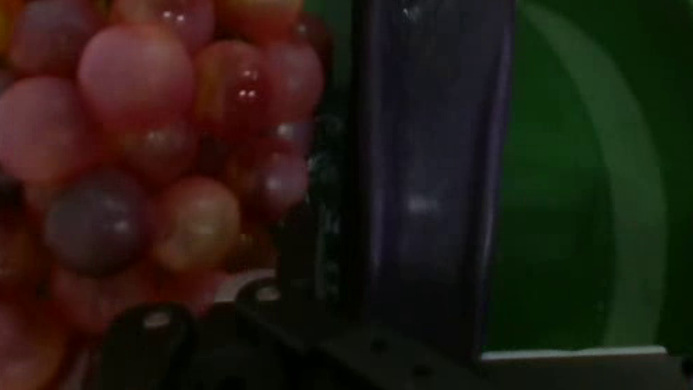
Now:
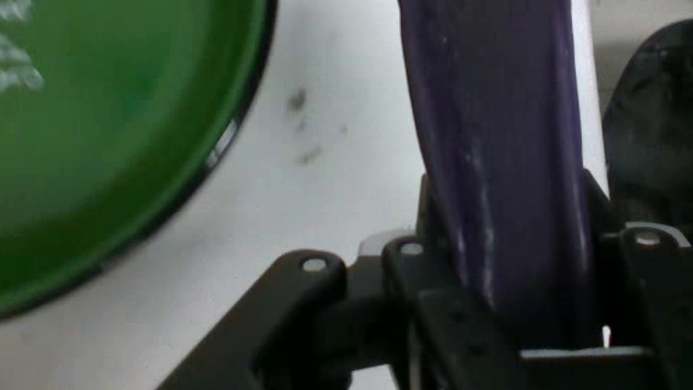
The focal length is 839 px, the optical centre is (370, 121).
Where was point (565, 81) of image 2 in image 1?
moved
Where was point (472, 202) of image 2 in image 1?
moved
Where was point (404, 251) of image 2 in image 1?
on the gripper
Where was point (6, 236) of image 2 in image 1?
out of view
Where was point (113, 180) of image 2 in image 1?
out of view
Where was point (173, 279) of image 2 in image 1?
out of view
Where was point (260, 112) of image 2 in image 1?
out of view
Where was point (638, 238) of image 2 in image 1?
on the gripper
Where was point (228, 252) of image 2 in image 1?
out of view
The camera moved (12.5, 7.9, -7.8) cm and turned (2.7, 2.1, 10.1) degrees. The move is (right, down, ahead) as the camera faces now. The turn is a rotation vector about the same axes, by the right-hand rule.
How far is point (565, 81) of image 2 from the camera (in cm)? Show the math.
Match in image 1: it moved, so can't triangulate
Depth ≈ 15.4 cm
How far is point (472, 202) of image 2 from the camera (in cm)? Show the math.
Match in image 1: it moved, so can't triangulate
Depth ≈ 15.3 cm
